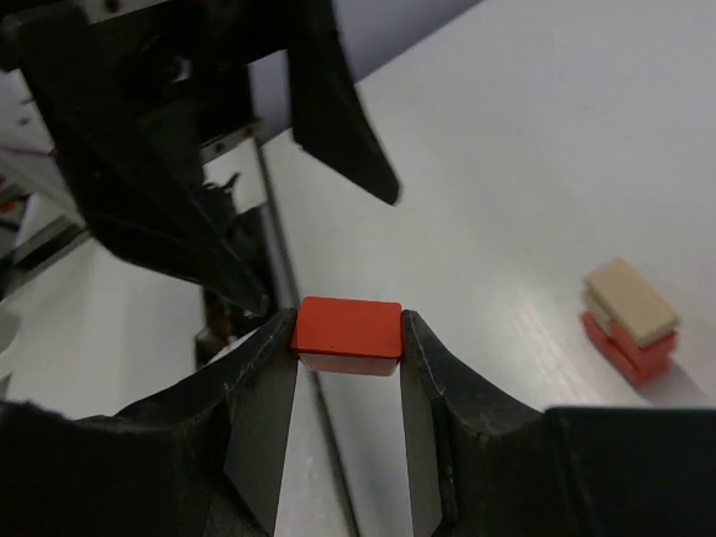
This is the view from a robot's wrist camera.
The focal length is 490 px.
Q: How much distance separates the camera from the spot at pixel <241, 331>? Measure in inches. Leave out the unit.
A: 23.0
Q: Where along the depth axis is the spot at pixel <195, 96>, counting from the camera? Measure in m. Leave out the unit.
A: 0.221
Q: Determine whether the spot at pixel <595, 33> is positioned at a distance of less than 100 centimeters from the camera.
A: Yes.
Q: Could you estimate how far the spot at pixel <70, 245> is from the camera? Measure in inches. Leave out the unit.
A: 36.9
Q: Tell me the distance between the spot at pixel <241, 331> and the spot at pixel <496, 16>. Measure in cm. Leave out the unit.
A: 55.5
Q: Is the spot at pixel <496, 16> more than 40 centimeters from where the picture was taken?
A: Yes.
